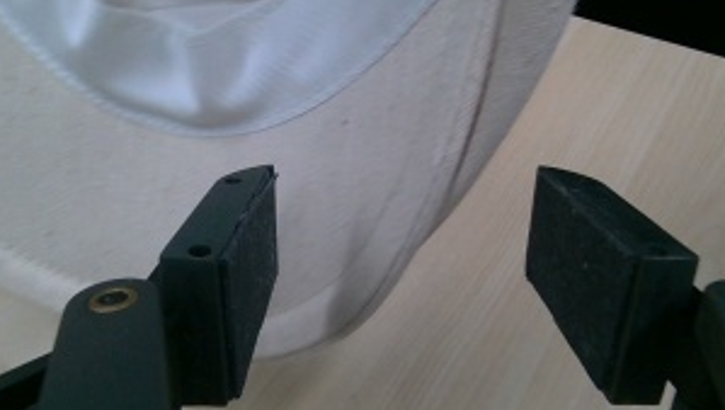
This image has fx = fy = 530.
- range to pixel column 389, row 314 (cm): 23.7
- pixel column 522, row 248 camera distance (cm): 25.8
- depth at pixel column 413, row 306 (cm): 23.9
